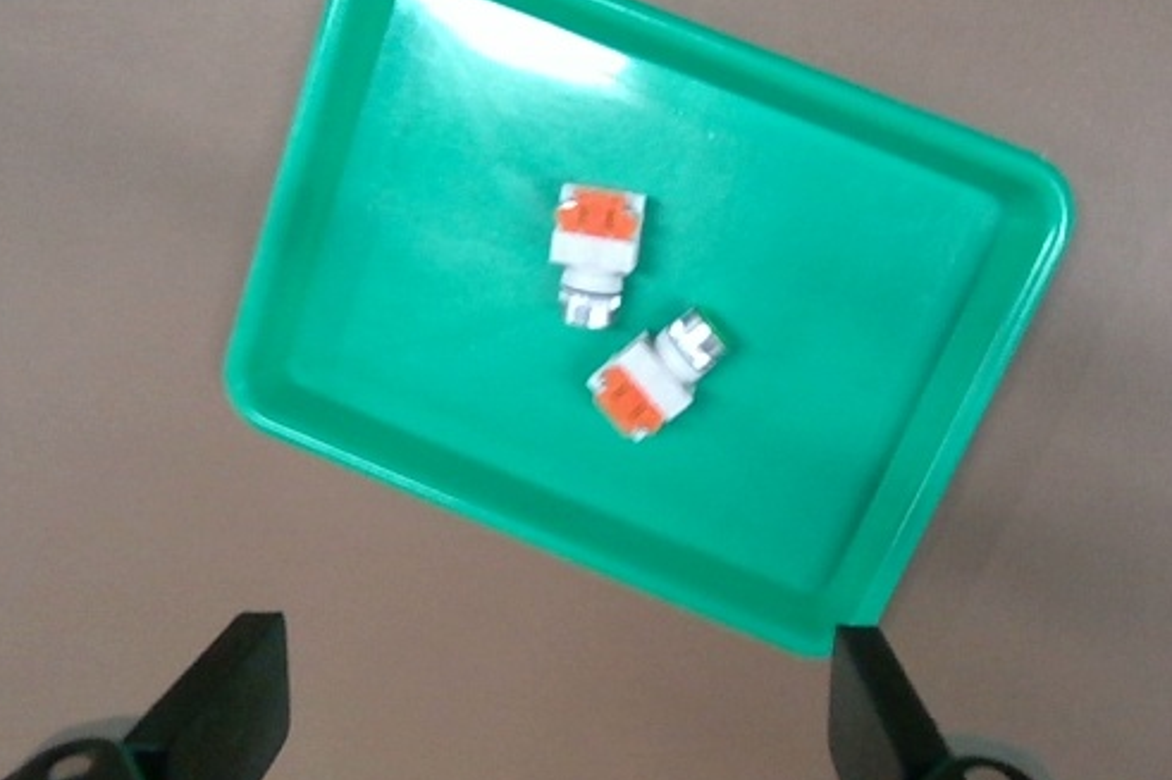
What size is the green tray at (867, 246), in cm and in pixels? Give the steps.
Physical size ≈ 33.2 cm
Opposite edges: (288, 152), (973, 426)
Size in the image = √((973 − 288)² + (426 − 152)²) = 738 px
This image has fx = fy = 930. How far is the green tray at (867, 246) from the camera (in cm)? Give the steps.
Distance from the camera = focal length × physical size / size in the image = 930 × 33.2 / 738 = 41.8 cm
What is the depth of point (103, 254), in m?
0.468
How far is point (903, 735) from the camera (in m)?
0.117
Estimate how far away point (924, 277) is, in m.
0.423
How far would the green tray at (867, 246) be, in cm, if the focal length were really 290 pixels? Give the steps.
Distance from the camera = focal length × physical size / size in the image = 290 × 33.2 / 738 = 13.0 cm
